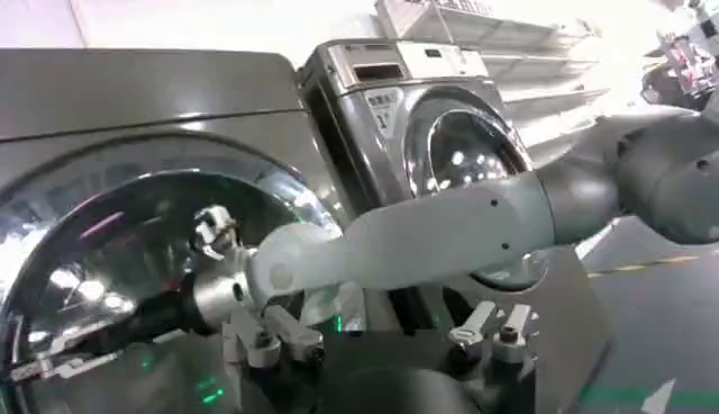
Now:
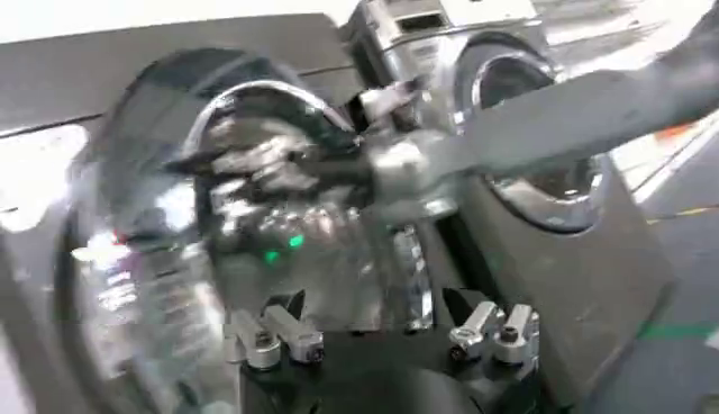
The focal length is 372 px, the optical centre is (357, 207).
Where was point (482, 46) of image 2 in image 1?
[437, 100]
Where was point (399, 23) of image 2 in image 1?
[356, 70]
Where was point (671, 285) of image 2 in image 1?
[609, 344]
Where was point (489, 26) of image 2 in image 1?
[445, 81]
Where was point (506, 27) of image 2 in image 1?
[461, 83]
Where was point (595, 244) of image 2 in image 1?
[540, 301]
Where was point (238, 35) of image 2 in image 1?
[183, 69]
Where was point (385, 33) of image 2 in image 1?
[342, 79]
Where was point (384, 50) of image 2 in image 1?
[340, 95]
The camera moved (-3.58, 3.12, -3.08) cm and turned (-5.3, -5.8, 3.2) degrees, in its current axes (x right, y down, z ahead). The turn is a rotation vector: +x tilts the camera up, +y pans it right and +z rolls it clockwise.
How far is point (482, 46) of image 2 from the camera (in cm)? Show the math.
Same point in image 1: (437, 100)
Lens distortion: small
Corrected for the turn = (437, 100) rotated by (5.3, 5.8, -3.2) degrees = (473, 52)
Parallax in x = 473 − 482 = -9 px, too small to triangulate
Depth by eye ≈ 109.5 cm
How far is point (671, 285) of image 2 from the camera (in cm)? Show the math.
Same point in image 1: (609, 344)
Lens distortion: small
Corrected for the turn = (609, 344) rotated by (5.3, 5.8, -3.2) degrees = (667, 299)
Parallax in y = 299 − 285 = 14 px
Pixels from centre = 299 − 207 = 92 px
Depth = (focal length × move down − pixels from centre × move ahead) ÷ parallax = (372 × 3.12 − 92 × (-3.08)) ÷ 14 = (1160.64 − (-283.36)) ÷ 14 = 1444 ÷ 14 = 103.1 cm
